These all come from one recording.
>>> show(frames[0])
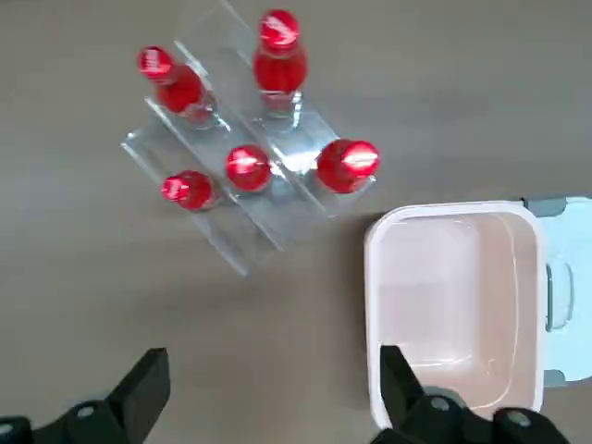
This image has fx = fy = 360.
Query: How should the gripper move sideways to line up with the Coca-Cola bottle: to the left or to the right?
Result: left
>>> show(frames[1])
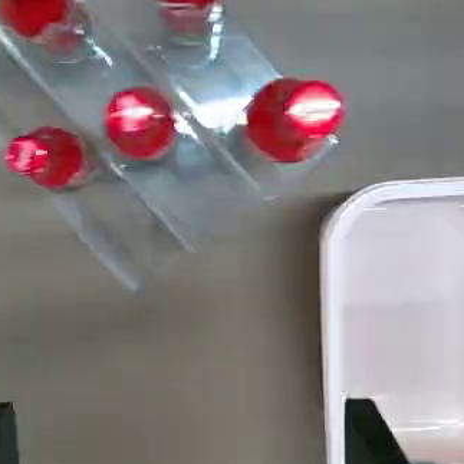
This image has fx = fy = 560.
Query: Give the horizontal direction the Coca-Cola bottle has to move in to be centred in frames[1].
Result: right
